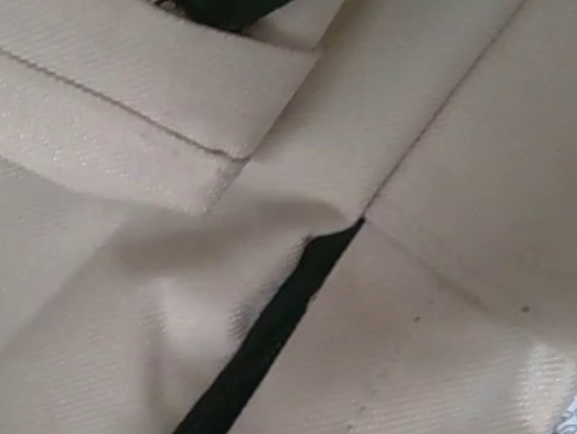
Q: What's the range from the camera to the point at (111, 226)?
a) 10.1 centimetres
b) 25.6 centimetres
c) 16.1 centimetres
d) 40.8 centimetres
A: c)
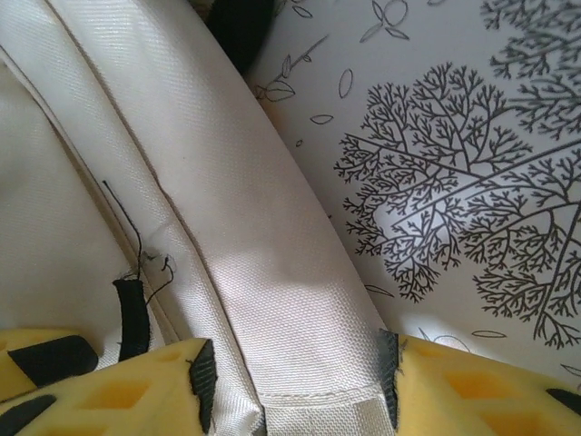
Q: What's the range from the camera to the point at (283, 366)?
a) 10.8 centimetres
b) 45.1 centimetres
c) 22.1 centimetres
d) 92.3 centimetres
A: a)
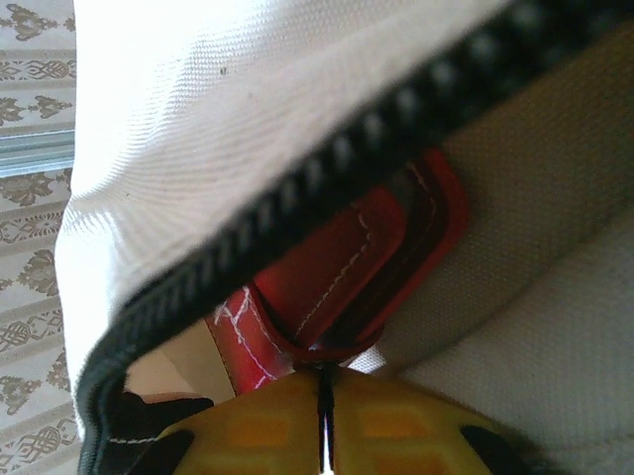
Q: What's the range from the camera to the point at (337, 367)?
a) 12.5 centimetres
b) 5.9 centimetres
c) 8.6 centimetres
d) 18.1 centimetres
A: c)
